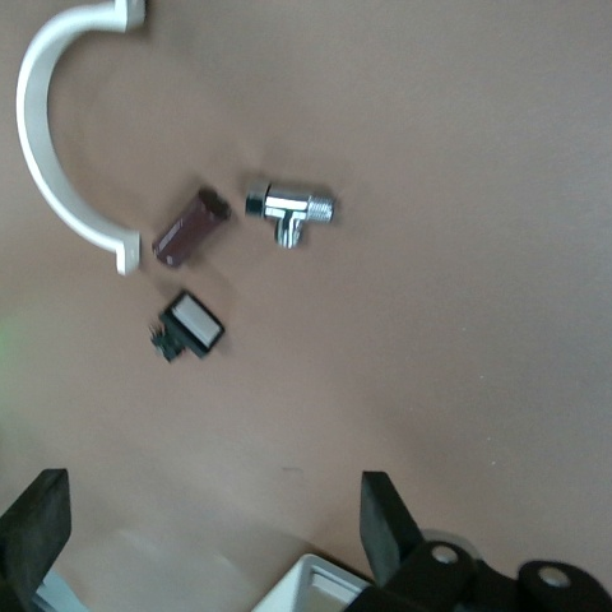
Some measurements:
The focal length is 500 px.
To push the brown block at x=190, y=226 toward the white curved clip, should I put my hand on the left or right side of the brown block at x=190, y=226, as seen from the camera?
right
What sign is the white curved clip's horizontal offset from centre if leftward counts as positive, negative or positive?
positive
If the robot collected items in top-down order as shown in the photo, which of the brown block at x=190, y=226 or the white curved clip would be collected later?
the brown block
In a mirror-image copy of the picture, is the brown block at x=190, y=226 farther right than the chrome fitting?
yes
A graduated filter darkens the photo progressively toward its bottom edge. Which of the brown block at x=190, y=226 or the white curved clip gets darkened more?
the brown block
